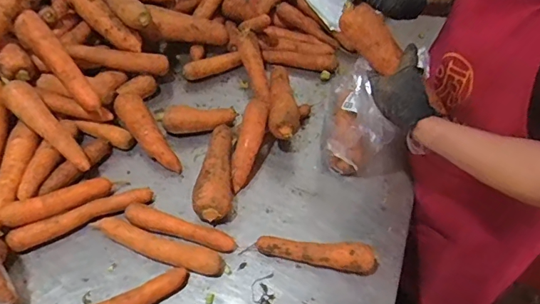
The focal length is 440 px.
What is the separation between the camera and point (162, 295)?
2.023 feet

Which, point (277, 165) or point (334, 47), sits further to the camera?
point (334, 47)

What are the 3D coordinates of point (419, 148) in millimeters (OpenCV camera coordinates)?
(212, -5, 627)

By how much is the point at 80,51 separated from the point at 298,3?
18.83 inches

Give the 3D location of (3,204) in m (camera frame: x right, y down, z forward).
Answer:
(-0.391, 0.077, 0.653)

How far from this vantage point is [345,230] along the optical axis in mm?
718

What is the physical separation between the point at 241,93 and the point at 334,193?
0.288 m

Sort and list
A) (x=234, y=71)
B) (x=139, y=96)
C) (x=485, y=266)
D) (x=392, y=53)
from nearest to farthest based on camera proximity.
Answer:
(x=392, y=53)
(x=485, y=266)
(x=139, y=96)
(x=234, y=71)

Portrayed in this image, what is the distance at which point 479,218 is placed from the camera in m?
0.691

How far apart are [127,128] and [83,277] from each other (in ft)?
0.874

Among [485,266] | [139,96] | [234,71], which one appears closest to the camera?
[485,266]

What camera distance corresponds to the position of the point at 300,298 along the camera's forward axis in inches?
25.28

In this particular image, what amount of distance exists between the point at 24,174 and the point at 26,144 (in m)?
0.061

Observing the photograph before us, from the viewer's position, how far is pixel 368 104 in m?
0.695

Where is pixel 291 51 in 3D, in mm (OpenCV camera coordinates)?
(47, -218, 962)

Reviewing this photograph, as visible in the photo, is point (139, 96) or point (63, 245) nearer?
point (63, 245)

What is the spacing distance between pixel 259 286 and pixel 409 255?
37.5 centimetres

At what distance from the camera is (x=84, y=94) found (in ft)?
2.434

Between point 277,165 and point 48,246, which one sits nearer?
point 48,246

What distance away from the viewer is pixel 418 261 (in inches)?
33.76

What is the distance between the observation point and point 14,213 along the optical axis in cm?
64.7

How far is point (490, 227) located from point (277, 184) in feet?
1.136

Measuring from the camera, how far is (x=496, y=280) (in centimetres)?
75.7
